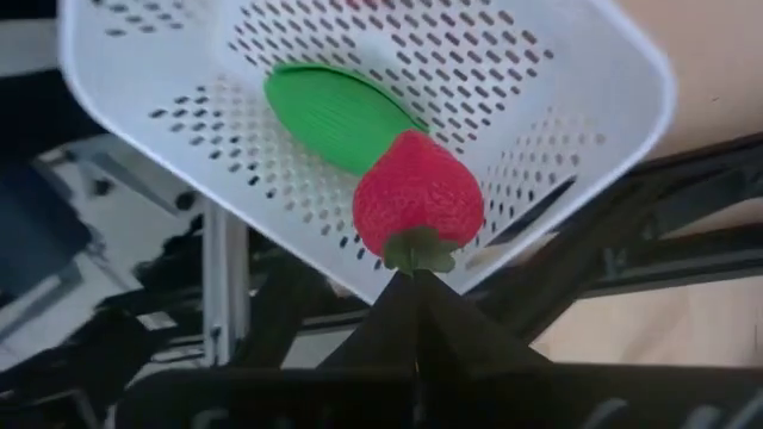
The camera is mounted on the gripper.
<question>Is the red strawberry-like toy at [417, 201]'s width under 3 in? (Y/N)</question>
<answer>Y</answer>
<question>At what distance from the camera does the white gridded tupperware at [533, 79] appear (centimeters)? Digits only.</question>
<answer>18.9</answer>
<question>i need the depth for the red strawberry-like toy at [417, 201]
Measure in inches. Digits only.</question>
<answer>4.2</answer>
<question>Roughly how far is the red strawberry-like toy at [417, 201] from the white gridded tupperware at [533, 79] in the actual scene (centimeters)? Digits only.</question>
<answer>12.2</answer>
